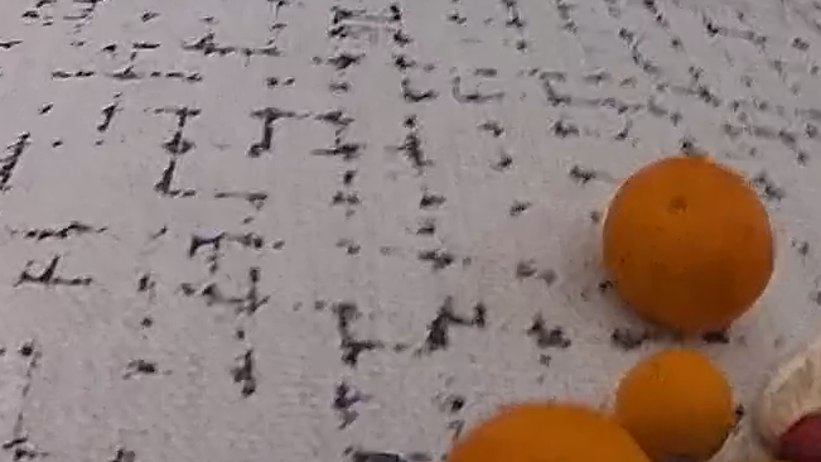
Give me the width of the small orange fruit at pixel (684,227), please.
around 4.0 centimeters
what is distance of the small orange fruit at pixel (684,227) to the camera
around 21.4 centimeters
